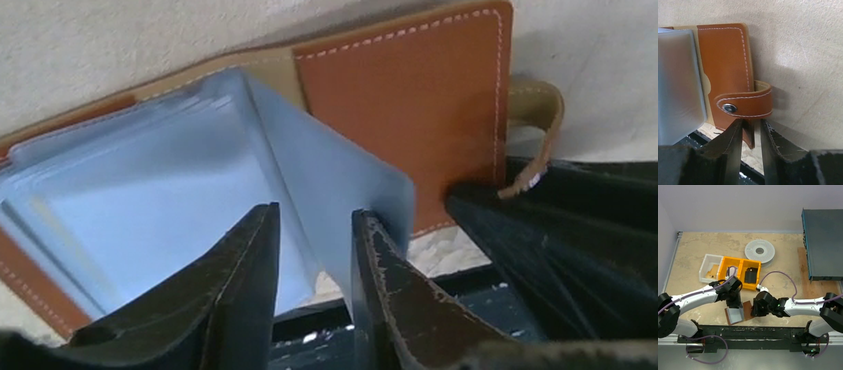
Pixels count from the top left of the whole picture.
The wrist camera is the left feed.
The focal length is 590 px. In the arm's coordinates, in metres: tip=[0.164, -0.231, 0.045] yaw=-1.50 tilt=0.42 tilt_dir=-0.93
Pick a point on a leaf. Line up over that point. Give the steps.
Leaf: pixel (337, 166)
Where the gripper would land: (279, 145)
Gap right in the picture ≈ 0.013 m
Gap up in the picture ≈ -0.001 m
Picture right, in the arm's axes = (cos(yaw), sin(yaw)) = (cos(-1.50), sin(-1.50)) = (0.071, -0.997)
Picture up, in the arm's axes = (-sin(yaw), cos(yaw)) = (0.997, 0.071)
Move = gap right * picture right + gap up * picture up = 0.013 * (0.071, -0.997) + (-0.001) * (0.997, 0.071) = (0.000, -0.013) m
Goal = tip + move = (0.164, -0.231) + (0.000, -0.013) = (0.164, -0.244) m
Distance to move = sqrt(0.000^2 + (-0.013)^2) = 0.013 m
Lined up before moving (within 0.02 m)? 0.013 < 0.02, so yes
